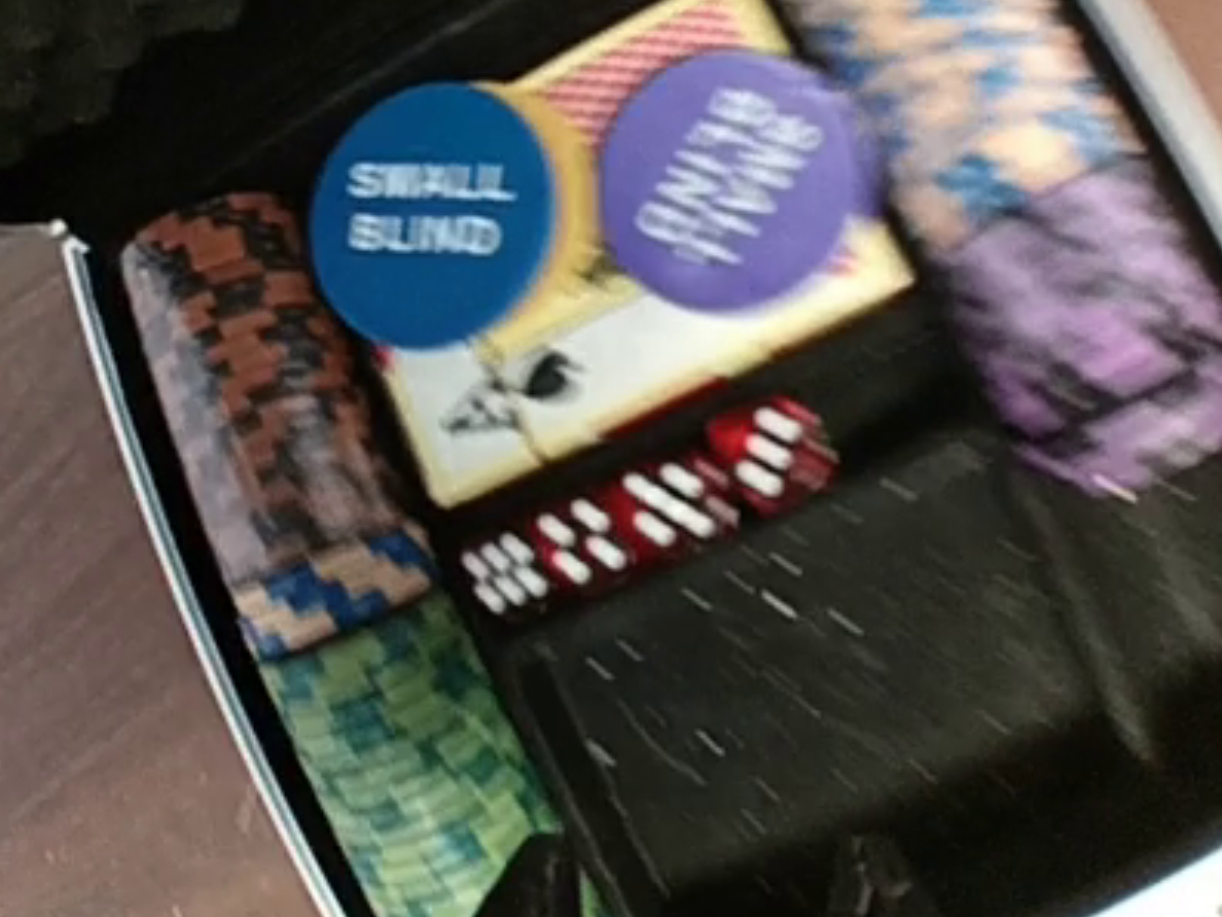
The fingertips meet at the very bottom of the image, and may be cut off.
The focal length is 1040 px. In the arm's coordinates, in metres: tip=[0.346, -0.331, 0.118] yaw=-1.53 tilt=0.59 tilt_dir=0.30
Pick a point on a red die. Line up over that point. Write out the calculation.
Red die: pixel (773, 446)
Going straight down, the gripper lands at: (790, 703)
Gap right in the picture ≈ -0.002 m
Gap up in the picture ≈ 0.048 m
Picture right, in the arm's axes = (cos(yaw), sin(yaw)) = (cos(-1.53), sin(-1.53)) = (0.041, -0.999)
Picture up, in the arm's axes = (-sin(yaw), cos(yaw)) = (0.999, 0.041)
Move = gap right * picture right + gap up * picture up = -0.002 * (0.041, -0.999) + 0.048 * (0.999, 0.041) = (0.048, 0.004) m
Target = tip + move = (0.346, -0.331) + (0.048, 0.004) = (0.394, -0.327) m
Length of the move = sqrt(0.048^2 + 0.004^2) = 0.048 m
Already lined up (within 0.02 m)? 0.048 >= 0.02, so no
